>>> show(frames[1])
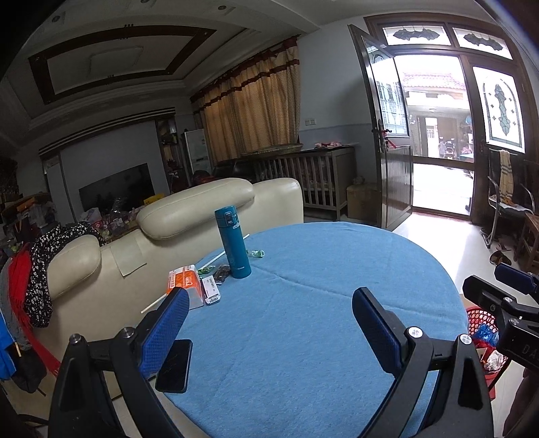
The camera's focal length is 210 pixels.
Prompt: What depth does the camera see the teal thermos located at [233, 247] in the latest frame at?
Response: 23.4 inches

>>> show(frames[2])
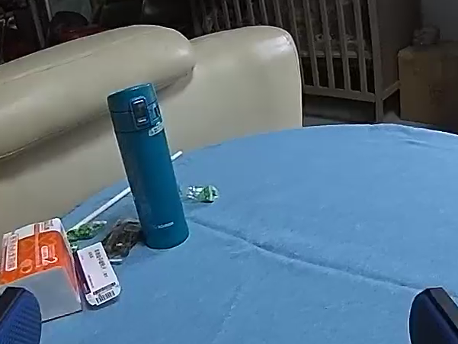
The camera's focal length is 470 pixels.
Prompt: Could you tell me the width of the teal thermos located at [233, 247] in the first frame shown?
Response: 2.4 inches

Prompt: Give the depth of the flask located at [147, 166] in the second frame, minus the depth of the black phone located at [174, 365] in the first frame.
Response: 9.9 inches

